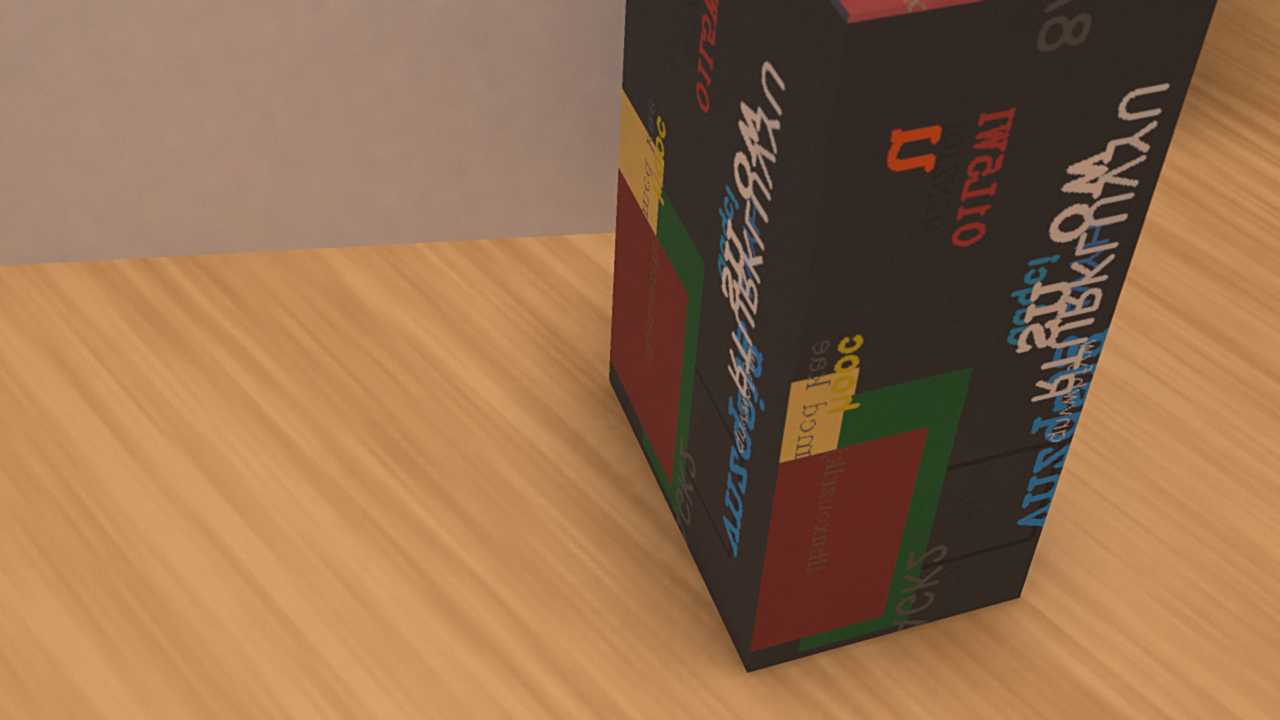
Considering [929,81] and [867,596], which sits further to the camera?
[867,596]

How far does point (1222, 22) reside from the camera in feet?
1.798

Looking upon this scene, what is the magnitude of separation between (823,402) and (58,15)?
0.682 feet

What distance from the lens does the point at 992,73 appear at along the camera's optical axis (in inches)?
10.30

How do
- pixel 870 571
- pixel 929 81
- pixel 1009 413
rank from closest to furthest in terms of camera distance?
pixel 929 81
pixel 1009 413
pixel 870 571

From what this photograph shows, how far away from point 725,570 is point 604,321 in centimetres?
9.8

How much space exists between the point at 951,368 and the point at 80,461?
0.206m

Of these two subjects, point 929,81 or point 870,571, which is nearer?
point 929,81

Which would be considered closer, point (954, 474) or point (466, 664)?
point (954, 474)

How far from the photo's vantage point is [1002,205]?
0.284m

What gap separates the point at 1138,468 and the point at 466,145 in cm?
18.5

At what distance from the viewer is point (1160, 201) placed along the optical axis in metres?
0.480

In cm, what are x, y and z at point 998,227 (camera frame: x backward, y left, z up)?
(-28.7, -6.1, 2.3)

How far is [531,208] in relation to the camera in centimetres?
45.0

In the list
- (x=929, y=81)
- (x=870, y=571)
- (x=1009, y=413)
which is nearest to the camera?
(x=929, y=81)

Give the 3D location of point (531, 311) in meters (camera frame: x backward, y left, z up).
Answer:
(-0.437, 0.028, 0.013)

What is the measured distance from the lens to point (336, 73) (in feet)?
1.352

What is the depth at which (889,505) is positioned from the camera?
0.334 meters

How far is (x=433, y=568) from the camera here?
37.6 centimetres

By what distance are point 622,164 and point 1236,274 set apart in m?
0.190

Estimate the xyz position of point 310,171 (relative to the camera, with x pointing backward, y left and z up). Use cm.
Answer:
(-43.2, 8.4, 4.8)

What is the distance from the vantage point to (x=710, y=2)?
296 millimetres

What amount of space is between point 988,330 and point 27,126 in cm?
24.2
